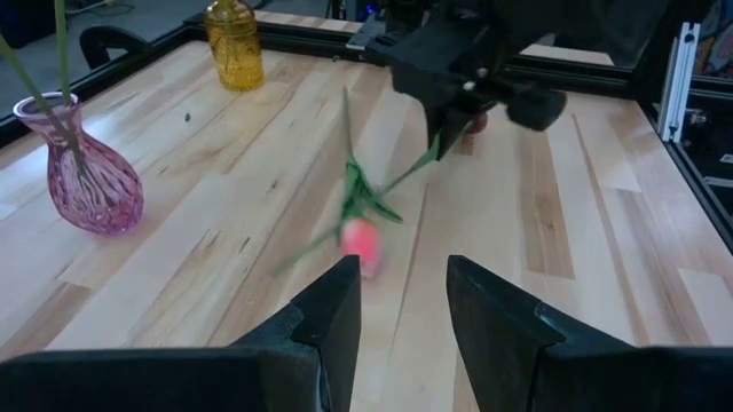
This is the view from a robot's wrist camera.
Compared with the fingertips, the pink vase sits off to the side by 21.8 centimetres to the left.
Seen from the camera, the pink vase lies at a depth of 27.7 centimetres.
